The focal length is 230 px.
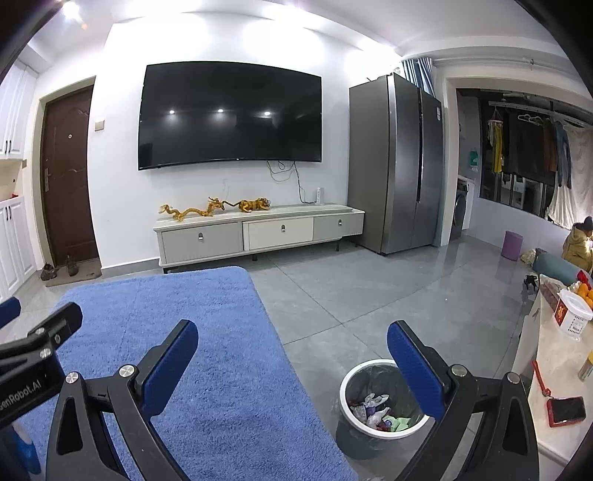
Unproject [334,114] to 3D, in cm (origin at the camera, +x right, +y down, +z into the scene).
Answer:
(41.2, -142.7, 191.5)

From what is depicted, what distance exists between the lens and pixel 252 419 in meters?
0.216

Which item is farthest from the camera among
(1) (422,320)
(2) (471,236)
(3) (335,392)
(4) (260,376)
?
(2) (471,236)

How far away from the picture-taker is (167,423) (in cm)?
19.0

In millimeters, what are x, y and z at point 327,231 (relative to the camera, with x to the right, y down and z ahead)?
(305, -227, 1974)

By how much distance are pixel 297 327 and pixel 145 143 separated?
62.66 inches

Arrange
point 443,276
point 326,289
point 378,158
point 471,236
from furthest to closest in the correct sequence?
1. point 471,236
2. point 378,158
3. point 443,276
4. point 326,289

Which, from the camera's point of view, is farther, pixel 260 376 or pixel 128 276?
pixel 128 276

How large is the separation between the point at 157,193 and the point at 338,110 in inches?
72.69

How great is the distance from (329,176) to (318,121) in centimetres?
56.7

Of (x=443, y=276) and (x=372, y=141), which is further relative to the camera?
(x=372, y=141)

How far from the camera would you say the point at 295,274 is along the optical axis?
165.5cm

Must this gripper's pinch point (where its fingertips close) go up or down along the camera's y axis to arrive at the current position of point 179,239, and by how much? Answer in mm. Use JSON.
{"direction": "up", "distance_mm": 155}

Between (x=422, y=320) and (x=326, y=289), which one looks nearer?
(x=422, y=320)

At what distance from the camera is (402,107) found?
4.923 ft

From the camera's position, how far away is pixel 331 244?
228.1cm

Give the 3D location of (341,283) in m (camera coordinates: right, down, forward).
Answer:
(0.333, 0.182, 1.522)

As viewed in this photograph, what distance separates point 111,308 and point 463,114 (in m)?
4.622

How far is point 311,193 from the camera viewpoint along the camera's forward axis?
2102mm

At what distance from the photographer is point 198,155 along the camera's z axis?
1462 millimetres

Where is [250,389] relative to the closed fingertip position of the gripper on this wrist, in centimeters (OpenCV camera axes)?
(-5.7, 13.8, 13.1)

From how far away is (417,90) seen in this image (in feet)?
4.939

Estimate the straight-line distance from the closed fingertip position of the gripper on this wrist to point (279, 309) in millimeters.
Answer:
1142

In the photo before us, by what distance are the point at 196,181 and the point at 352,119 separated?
64.25 inches

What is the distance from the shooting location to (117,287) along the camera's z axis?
0.476 meters

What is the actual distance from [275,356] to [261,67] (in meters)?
2.037

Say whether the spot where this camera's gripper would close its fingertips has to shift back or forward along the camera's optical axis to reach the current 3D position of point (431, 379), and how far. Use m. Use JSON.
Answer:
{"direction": "back", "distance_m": 0.065}
